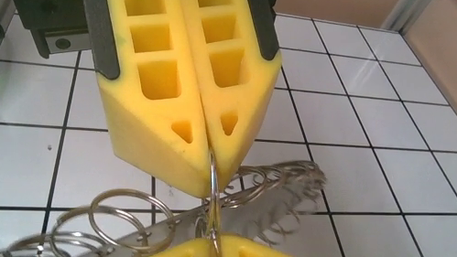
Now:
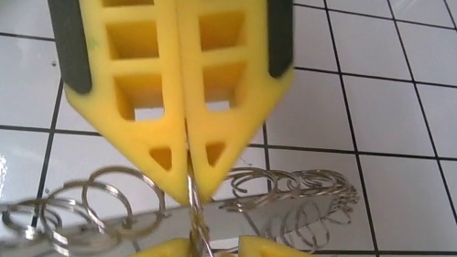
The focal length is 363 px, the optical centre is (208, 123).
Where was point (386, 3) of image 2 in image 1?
[340, 82]
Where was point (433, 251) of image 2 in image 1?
out of view
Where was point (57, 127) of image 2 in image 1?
[52, 205]
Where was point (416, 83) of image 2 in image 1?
[374, 148]
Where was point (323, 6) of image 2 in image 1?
[286, 87]
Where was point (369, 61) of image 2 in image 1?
[331, 132]
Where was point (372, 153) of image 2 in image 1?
[343, 213]
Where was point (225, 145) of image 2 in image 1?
moved
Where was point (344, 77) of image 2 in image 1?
[311, 146]
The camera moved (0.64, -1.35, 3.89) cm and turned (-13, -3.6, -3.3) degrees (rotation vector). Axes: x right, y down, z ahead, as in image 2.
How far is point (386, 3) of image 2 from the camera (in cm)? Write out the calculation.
In image 1: (340, 82)
Lens distortion: small
Corrected for the turn = (340, 82) rotated by (13, 3.6, 3.3) degrees = (379, 2)
Parallax in x = 379 - 386 = -7 px, too small to triangulate
Depth by eye ≈ 49.7 cm
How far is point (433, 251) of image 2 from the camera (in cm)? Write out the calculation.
In image 1: out of view, so can't triangulate
Depth by eye ≈ 34.4 cm
